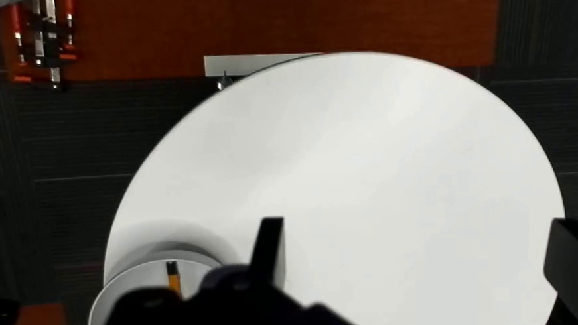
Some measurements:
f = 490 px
Going straight from the pen at (173, 276) to the point at (473, 36) covers 106 cm.
The distance between the camera and the pen at (173, 276) comes out to 56 cm.
The range from the camera to the point at (112, 156) is 128 cm.
The range from the camera to the point at (40, 38) is 117 cm.
Compared with the point at (188, 201), the point at (281, 32) is farther from the lens by 67 cm.
The range from the camera to the point at (473, 36) is 128 cm.
